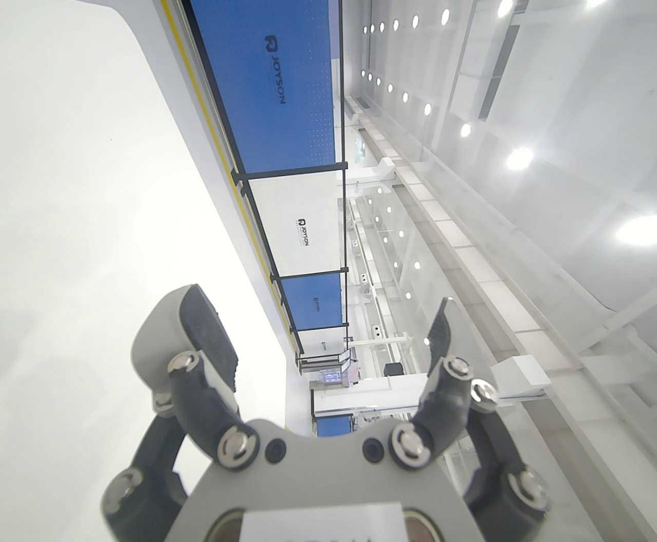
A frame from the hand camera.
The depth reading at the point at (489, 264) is 491 centimetres.
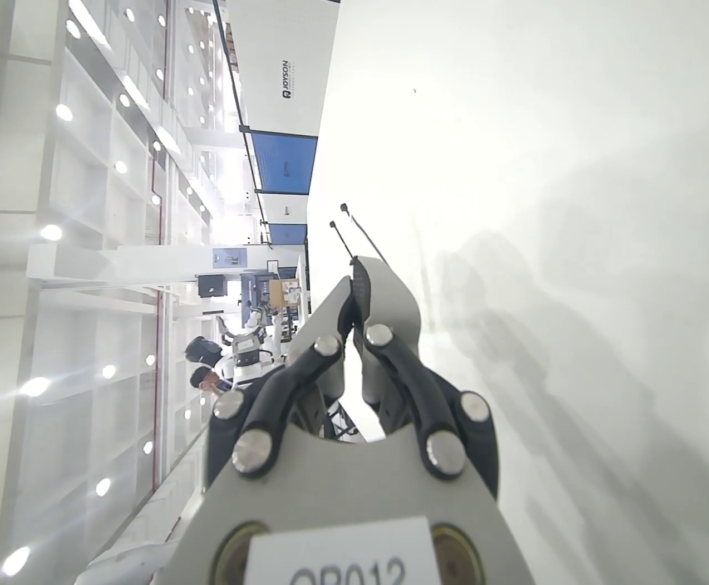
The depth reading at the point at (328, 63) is 209 centimetres.
